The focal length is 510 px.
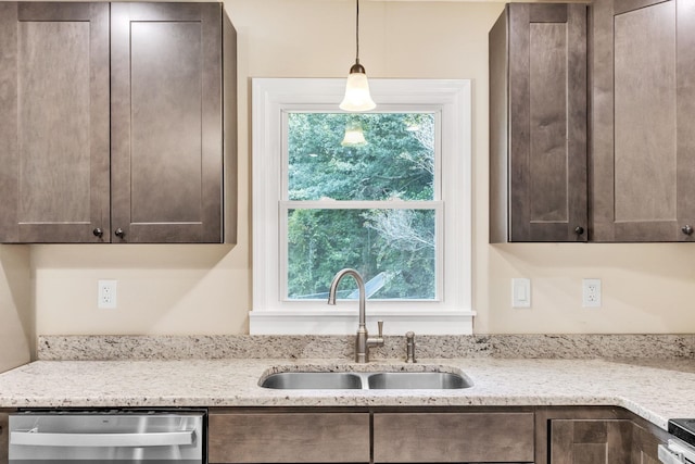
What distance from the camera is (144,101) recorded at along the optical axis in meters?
1.92

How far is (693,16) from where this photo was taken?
178 cm

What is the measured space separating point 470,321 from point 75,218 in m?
1.64

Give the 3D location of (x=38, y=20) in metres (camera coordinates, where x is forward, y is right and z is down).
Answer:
(1.92, -1.17, -0.80)

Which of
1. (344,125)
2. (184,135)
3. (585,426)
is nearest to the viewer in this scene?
(585,426)

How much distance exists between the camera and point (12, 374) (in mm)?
1926

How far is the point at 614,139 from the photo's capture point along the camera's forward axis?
190 cm

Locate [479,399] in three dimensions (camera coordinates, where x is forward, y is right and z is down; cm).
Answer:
(160, 42, 53)

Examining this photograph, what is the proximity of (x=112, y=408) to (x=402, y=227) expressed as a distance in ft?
4.38

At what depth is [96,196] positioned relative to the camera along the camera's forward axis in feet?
6.27

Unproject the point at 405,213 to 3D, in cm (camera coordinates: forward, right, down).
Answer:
(229, 26, -8)

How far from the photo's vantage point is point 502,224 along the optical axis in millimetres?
2037

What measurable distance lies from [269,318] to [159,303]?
1.61 feet

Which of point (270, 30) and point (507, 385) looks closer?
point (507, 385)

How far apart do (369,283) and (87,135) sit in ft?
4.21

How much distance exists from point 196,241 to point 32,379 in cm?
76

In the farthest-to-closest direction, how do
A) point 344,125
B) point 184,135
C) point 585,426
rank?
point 344,125 → point 184,135 → point 585,426

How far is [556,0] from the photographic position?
2.15 meters

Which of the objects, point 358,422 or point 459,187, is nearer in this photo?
point 358,422

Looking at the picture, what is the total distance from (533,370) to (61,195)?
1.91 meters

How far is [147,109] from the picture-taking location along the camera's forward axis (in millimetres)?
1916

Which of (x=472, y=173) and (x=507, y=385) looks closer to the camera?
(x=507, y=385)

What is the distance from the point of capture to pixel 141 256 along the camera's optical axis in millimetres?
2209
